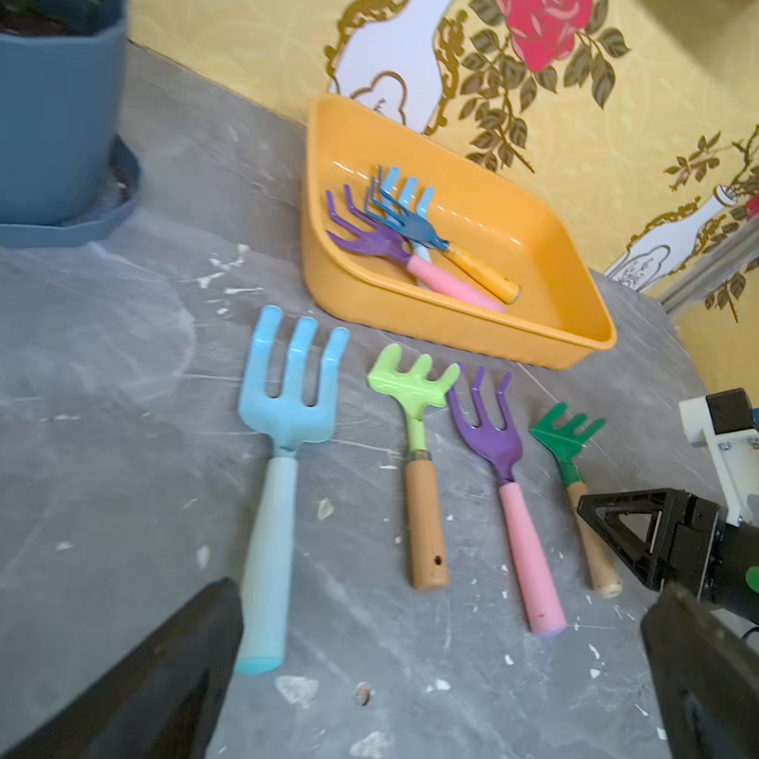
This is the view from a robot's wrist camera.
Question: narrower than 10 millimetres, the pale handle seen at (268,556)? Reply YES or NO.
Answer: NO

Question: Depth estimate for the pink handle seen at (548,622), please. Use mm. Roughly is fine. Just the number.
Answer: 294

